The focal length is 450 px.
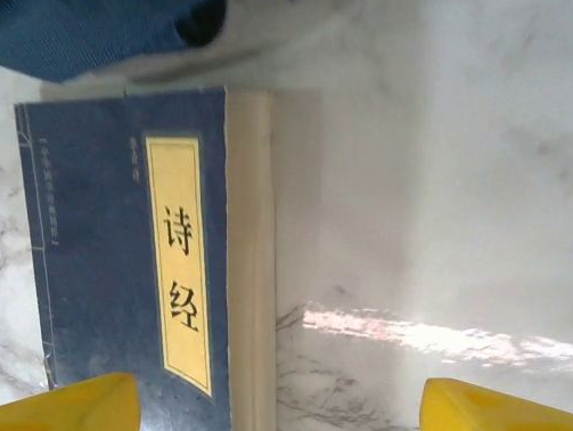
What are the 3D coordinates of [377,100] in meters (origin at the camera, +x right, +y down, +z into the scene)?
(0.028, -0.035, 0.140)

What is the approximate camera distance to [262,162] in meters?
0.155

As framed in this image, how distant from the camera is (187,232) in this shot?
0.502 ft

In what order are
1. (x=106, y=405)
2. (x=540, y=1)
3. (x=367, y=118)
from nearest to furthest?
1. (x=106, y=405)
2. (x=540, y=1)
3. (x=367, y=118)

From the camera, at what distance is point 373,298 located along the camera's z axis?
151 millimetres

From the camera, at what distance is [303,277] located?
0.161 m

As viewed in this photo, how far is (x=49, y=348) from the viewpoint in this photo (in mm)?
220

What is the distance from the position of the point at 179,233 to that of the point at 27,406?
0.286ft

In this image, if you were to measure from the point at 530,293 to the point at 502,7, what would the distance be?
0.261ft

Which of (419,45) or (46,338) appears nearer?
(419,45)

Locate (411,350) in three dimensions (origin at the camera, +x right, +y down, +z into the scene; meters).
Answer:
(0.041, 0.045, 0.147)

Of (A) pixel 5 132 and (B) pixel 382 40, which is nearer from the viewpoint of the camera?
(B) pixel 382 40

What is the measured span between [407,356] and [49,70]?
0.152m

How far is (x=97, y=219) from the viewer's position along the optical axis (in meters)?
0.186

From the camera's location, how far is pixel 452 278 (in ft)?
0.453

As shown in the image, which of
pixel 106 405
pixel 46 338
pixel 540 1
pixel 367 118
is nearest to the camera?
pixel 106 405

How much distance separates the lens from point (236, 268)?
0.478 feet

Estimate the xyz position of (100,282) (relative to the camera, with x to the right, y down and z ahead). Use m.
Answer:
(-0.080, 0.029, 0.192)

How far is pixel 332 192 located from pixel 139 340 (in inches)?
4.01

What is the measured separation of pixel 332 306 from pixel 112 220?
0.310 feet

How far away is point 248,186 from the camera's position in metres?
0.149

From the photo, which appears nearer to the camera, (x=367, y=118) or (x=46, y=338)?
(x=367, y=118)

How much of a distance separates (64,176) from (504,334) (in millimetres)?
180
